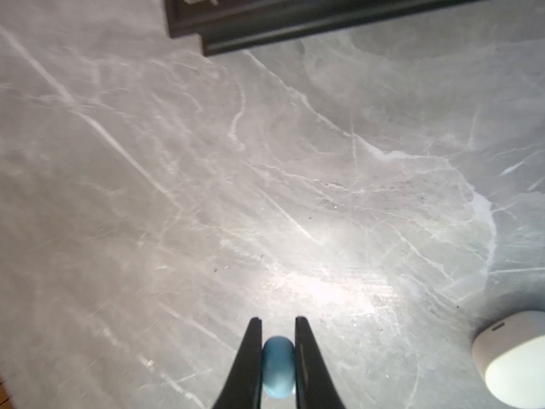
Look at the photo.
How much depth separates the spot at pixel (274, 73) from the spot at pixel (45, 44)? Report lengths in m.

approx. 0.060 m

Of the two, the spot at pixel (413, 358) and the spot at pixel (318, 103), which one is farther back?

the spot at pixel (413, 358)

Need depth of the spot at pixel (472, 321) from the camera. Report lengths in m.

approx. 0.161 m

Along the viewing direction, how far away is the spot at pixel (487, 258)? Report lengths in m.

approx. 0.148 m

Checking: how far is the spot at pixel (472, 321) from the spot at pixel (318, 103)? Report lengths in m.

approx. 0.181 m

What's the z-distance of the spot at pixel (526, 314) from the camera? Report lengths in m.

approx. 0.143 m

